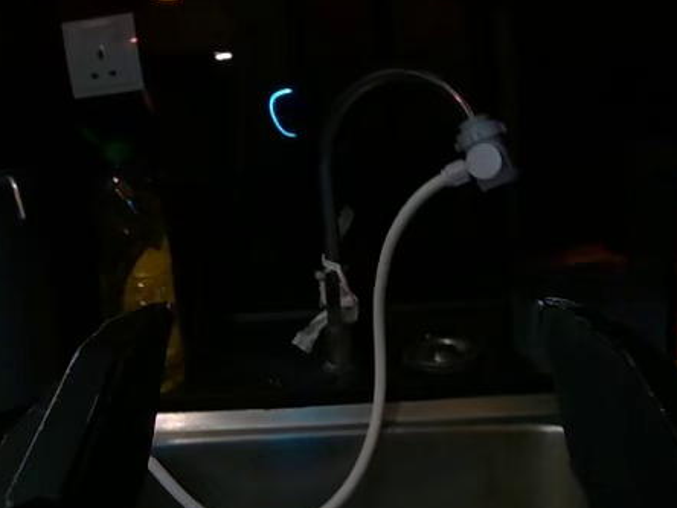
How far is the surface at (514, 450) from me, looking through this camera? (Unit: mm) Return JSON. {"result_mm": 561}
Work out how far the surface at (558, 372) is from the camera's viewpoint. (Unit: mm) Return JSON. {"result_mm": 102}
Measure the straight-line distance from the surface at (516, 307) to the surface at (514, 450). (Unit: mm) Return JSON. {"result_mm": 136}
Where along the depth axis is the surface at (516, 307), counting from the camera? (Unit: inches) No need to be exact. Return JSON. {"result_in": 24}
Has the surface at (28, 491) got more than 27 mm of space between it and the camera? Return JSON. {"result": true}
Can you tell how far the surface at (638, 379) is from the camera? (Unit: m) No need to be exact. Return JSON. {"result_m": 0.08}
